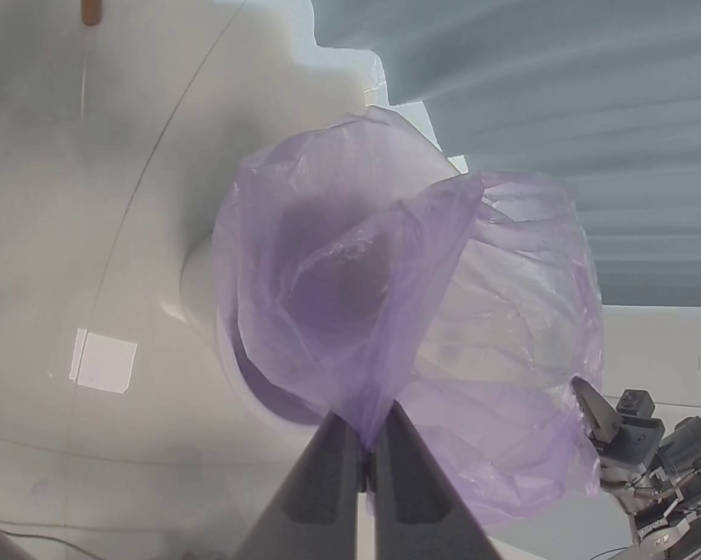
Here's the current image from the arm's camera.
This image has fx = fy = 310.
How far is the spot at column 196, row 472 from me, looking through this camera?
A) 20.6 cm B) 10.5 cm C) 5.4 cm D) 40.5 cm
D

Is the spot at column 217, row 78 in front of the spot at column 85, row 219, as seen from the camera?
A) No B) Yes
A

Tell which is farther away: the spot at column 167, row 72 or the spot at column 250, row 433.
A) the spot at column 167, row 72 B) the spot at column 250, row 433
B

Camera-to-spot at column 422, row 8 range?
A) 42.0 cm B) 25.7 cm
A

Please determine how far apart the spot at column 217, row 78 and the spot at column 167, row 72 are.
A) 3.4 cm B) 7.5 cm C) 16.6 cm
B

